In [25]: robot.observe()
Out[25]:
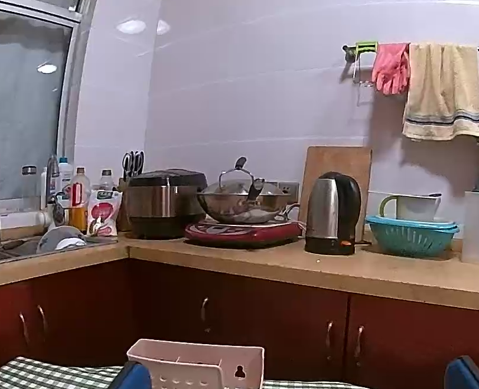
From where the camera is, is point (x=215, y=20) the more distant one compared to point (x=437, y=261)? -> Yes.
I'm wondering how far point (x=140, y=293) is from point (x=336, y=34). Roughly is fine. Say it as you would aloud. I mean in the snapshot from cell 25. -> Forty-eight inches.
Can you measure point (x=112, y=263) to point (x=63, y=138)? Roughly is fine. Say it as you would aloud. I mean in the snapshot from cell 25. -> Thirty-four inches.
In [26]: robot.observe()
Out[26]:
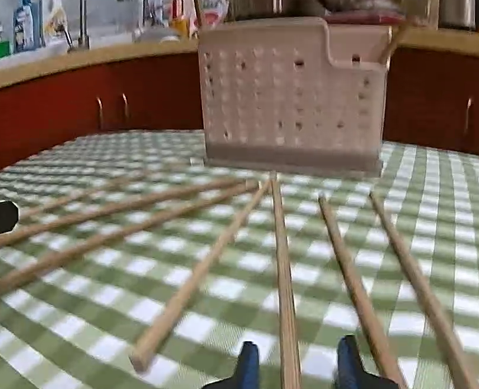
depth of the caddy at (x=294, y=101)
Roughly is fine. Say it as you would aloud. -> Thirteen inches.
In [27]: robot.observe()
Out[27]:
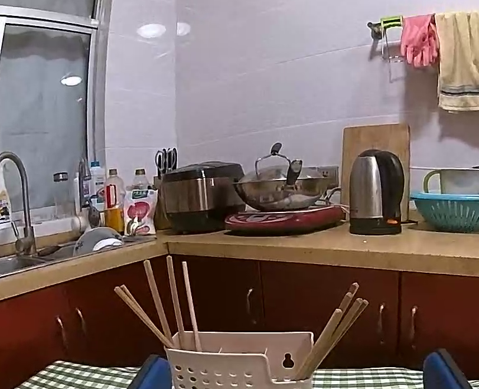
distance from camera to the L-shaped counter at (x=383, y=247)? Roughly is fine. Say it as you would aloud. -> Twenty-nine inches.
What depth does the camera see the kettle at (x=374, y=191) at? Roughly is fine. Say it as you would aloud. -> Thirty-six inches.
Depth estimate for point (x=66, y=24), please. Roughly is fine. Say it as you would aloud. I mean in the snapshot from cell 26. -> Forty-seven inches.
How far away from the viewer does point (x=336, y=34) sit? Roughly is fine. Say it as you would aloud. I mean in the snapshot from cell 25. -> Fifty-three inches.
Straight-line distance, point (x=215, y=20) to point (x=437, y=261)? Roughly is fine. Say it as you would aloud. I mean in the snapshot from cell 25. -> Fifty-nine inches.
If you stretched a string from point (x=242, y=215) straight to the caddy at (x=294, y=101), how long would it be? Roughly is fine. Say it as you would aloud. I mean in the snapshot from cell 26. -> Five inches.
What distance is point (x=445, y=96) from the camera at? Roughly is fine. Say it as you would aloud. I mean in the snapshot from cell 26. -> Twenty-three inches.
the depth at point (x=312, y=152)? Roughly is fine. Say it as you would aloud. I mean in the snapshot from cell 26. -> Thirteen inches.
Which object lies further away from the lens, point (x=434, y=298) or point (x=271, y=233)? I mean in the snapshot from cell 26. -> Point (x=271, y=233).
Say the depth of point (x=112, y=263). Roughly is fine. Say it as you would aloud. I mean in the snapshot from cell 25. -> Forty-three inches.
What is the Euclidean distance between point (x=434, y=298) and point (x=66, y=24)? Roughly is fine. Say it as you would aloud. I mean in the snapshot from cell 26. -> Sixty inches.
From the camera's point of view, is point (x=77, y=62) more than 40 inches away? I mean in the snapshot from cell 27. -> Yes.
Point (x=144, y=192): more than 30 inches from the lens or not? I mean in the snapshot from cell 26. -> No.
